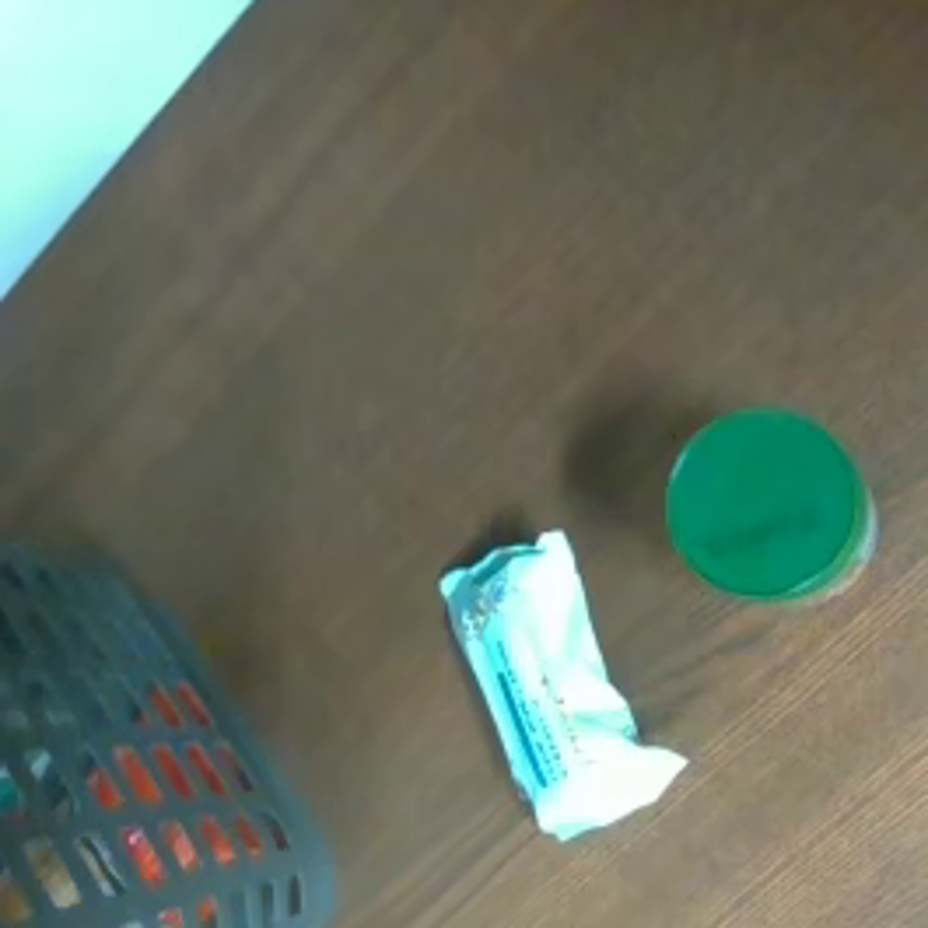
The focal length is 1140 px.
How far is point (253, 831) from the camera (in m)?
0.464
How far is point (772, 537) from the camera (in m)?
0.387
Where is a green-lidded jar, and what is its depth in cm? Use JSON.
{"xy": [768, 506], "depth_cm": 38.9}
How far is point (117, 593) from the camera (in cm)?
53.5
